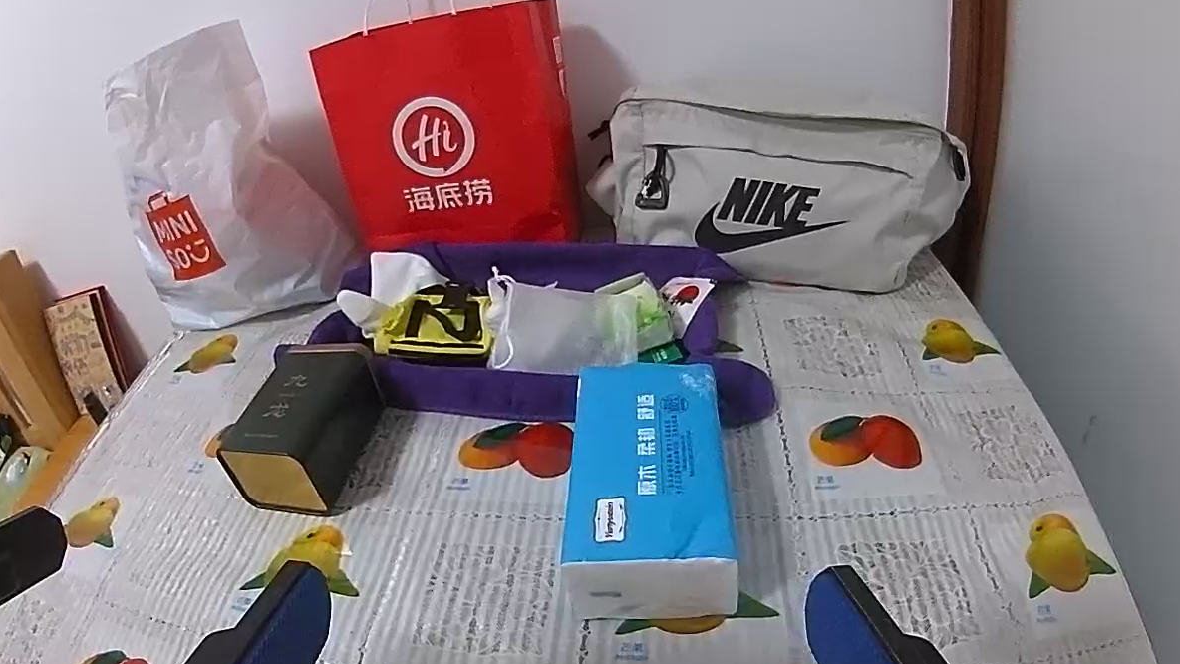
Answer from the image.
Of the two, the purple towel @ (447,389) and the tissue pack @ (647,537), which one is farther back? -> The purple towel
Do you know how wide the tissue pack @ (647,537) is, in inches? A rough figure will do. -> 3 inches
